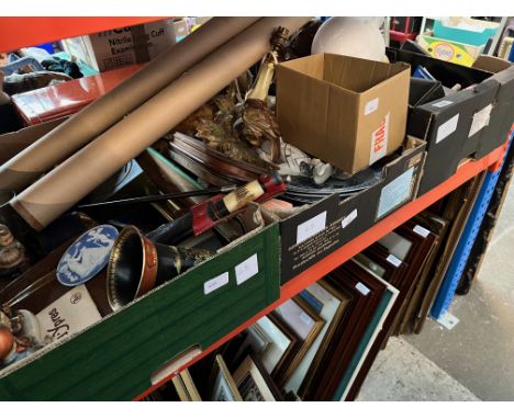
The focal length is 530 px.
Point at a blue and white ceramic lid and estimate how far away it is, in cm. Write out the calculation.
Position in the image: (87, 256)
Opposite edges: (62, 283), (113, 227)
Apparent span = √((113 - 62)² + (283 - 227)²) = 76 px
True span ≈ 15.1 cm
Depth = focal length × true span / apparent span = 530 × 15.1 / 76 = 105.3 cm
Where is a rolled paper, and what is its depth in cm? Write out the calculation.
Position in the image: (144, 125)
Opposite edges: (23, 217), (306, 18)
Apparent span = √((306 - 23)² + (217 - 18)²) = 346 px
True span ≈ 73.7 cm
Depth = focal length × true span / apparent span = 530 × 73.7 / 346 = 112.9 cm
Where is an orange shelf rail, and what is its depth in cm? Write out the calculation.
Position in the image: (358, 245)
Opposite edges: (134, 399), (503, 146)
Apparent span = √((503 - 134)² + (399 - 146)²) = 447 px
True span ≈ 113.0 cm
Depth = focal length × true span / apparent span = 530 × 113.0 / 447 = 134.0 cm
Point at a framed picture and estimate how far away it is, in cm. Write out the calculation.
Position in the image: (332, 318)
Opposite edges: (298, 393), (334, 286)
Apparent span = √((334 - 298)² + (393 - 286)²) = 113 px
True span ≈ 33.8 cm
Depth = focal length × true span / apparent span = 530 × 33.8 / 113 = 158.5 cm
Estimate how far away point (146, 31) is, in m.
1.836
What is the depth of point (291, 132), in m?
1.293
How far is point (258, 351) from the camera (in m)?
1.674
